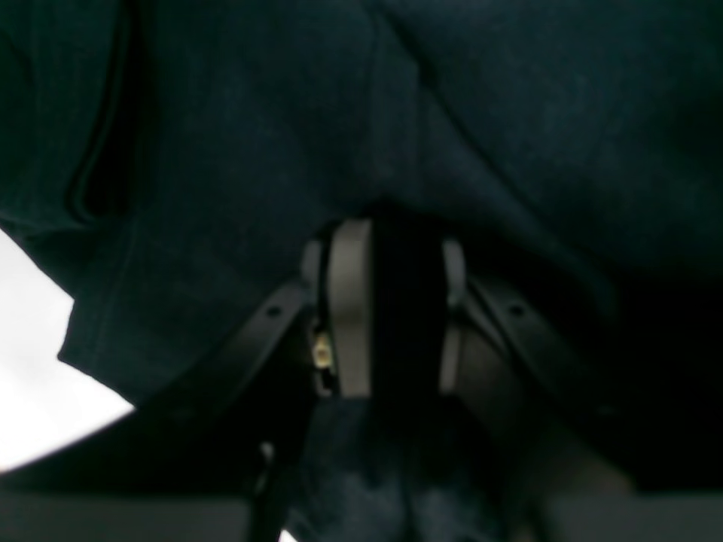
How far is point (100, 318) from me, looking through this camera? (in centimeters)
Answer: About 15.5 centimeters.
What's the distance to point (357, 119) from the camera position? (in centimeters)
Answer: About 10.9 centimeters.
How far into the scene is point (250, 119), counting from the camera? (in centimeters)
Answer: About 12.4 centimeters.
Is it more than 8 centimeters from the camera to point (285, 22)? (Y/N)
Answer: Y.
